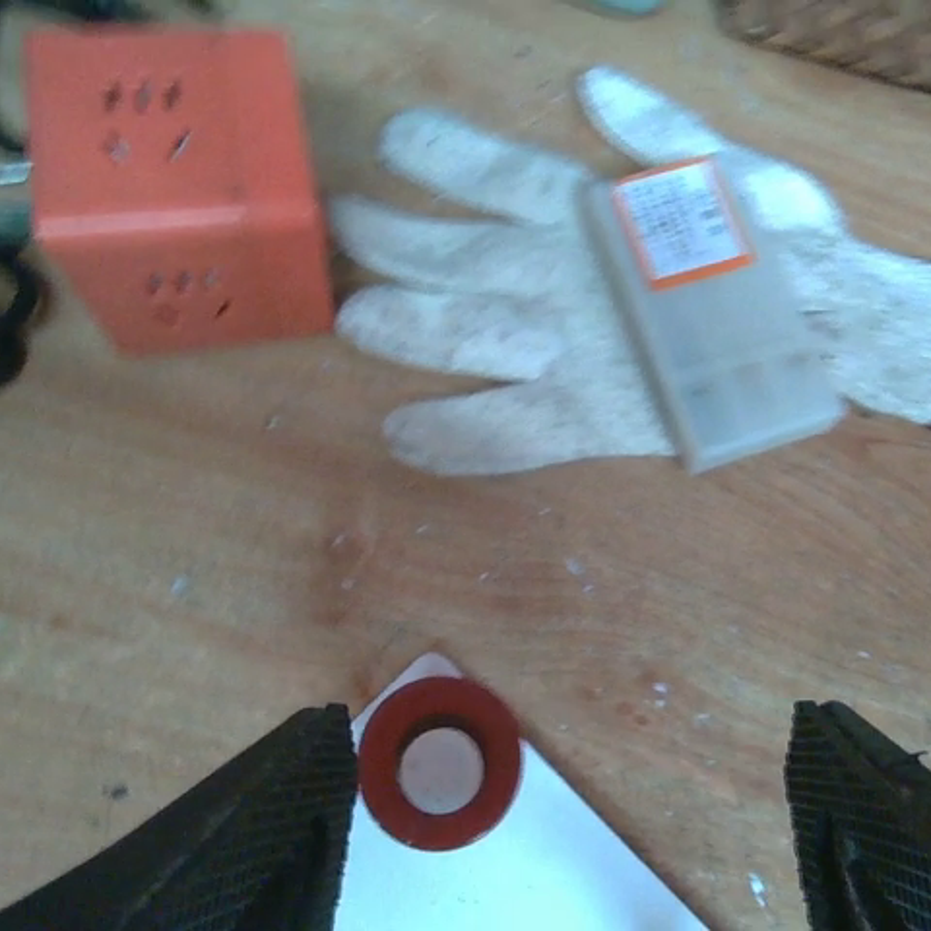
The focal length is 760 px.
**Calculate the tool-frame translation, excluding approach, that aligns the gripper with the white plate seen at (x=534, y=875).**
Left: 0.8 centimeters, down: 9.1 centimeters

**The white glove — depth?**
22.6 centimeters

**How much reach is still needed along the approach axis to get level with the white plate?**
4.8 centimeters

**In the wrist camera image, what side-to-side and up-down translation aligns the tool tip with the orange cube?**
Left: 8.9 centimeters, up: 5.8 centimeters

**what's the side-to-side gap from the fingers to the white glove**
Left: 2.3 centimeters

